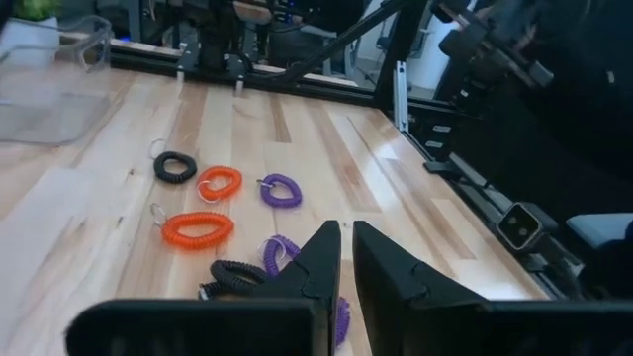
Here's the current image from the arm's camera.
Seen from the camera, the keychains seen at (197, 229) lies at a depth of 29 cm.
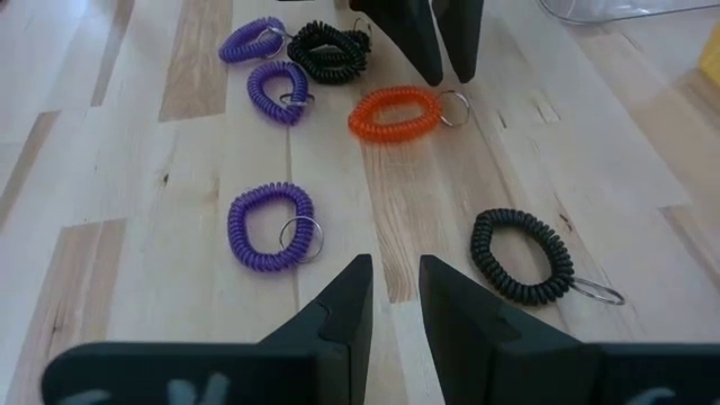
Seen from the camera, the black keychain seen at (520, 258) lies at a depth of 19 cm.
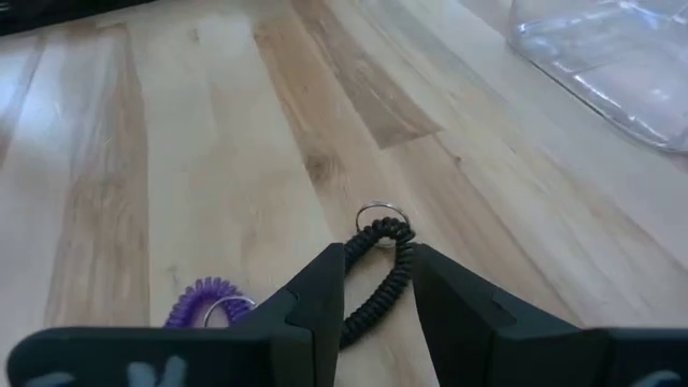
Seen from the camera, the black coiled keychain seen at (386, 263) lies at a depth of 16 cm.
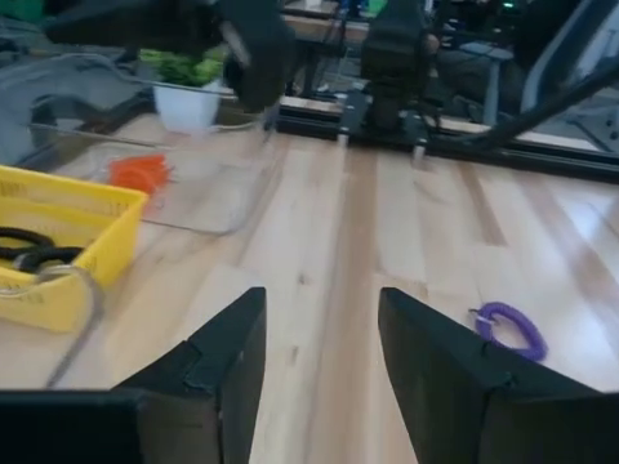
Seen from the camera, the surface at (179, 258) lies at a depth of 35 cm.
